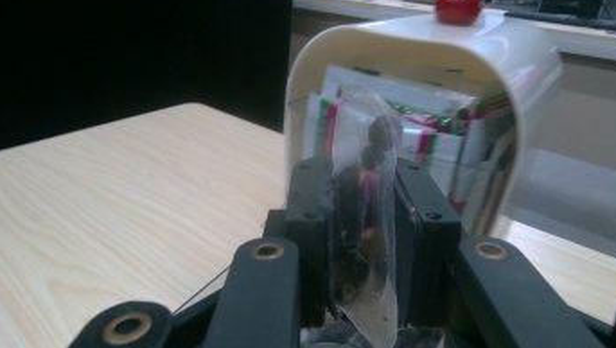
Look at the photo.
Depth comparison of the surface at <480, 78> and the surface at <343, 8>: the farther is the surface at <343, 8>.
Of the surface at <595, 169> and the surface at <306, 63>, the camera is closer to the surface at <306, 63>.
Of the surface at <528, 201> and the surface at <482, 22>, the camera is farther from the surface at <528, 201>.
In the real scene, the surface at <480, 78> and the surface at <343, 8> are separated by 137.0 cm, point to point.
